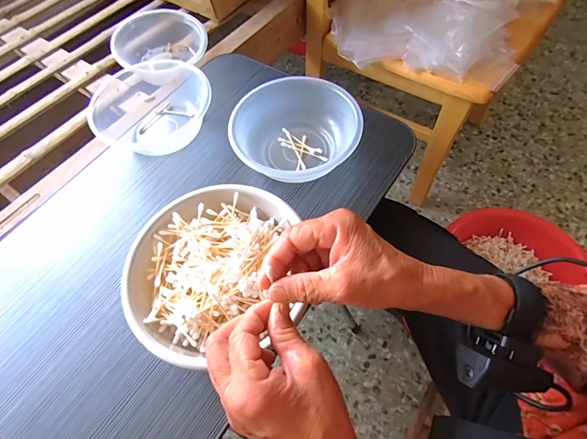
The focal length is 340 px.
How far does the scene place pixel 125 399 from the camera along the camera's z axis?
356 mm

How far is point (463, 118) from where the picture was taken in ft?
2.289

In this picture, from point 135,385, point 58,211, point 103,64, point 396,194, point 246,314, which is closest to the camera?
point 246,314

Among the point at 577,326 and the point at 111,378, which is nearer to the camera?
the point at 577,326

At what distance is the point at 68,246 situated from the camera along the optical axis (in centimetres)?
44.3

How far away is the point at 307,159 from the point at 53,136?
1.473 ft

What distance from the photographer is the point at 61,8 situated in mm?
808

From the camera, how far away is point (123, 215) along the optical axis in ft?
1.514

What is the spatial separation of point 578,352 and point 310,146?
14.52 inches

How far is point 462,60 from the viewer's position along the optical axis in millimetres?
621

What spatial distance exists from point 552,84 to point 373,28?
849 mm

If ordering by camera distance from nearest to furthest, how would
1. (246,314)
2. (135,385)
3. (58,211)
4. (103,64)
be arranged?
(246,314) < (135,385) < (58,211) < (103,64)

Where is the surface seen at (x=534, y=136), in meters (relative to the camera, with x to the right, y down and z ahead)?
(0.759, -0.262, 1.083)

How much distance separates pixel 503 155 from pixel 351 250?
1.030 m

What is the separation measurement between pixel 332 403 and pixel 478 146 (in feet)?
3.493

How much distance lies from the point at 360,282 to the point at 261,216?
0.629 feet

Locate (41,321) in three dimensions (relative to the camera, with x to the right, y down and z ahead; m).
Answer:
(-0.292, 0.118, 0.397)

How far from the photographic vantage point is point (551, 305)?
27.3cm

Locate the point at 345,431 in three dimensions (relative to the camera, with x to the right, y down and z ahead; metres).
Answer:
(0.035, 0.141, 0.228)

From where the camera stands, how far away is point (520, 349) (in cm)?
26.3

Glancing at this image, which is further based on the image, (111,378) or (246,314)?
(111,378)

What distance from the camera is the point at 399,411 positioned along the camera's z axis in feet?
2.485

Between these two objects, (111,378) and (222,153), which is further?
(222,153)
